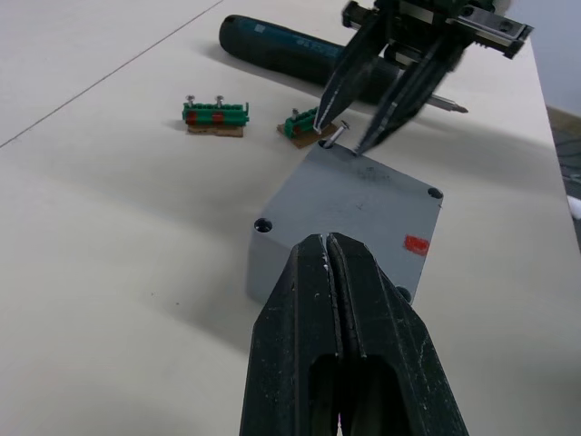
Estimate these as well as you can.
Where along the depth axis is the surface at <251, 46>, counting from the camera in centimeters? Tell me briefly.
I'd say 32.0 cm.
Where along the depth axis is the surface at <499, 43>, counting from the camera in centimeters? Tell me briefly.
I'd say 17.6 cm.
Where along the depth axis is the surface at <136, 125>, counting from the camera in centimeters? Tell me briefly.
I'd say 25.8 cm.
